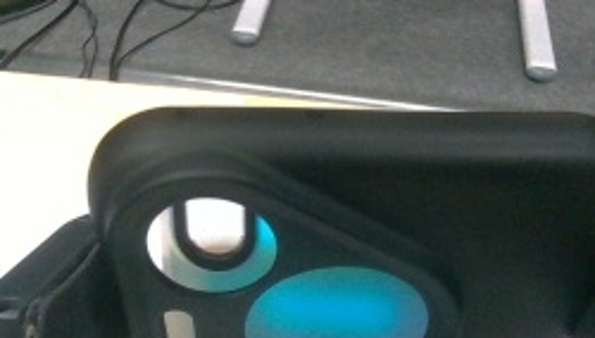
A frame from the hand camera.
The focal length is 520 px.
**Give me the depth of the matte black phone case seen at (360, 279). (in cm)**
7.7 centimetres

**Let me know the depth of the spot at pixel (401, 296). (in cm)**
7.9 centimetres

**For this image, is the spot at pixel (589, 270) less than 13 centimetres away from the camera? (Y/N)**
Y

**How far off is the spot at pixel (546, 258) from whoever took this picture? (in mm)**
77 millimetres

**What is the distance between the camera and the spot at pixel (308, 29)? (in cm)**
141.7 centimetres

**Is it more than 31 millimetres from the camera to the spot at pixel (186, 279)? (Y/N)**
Y

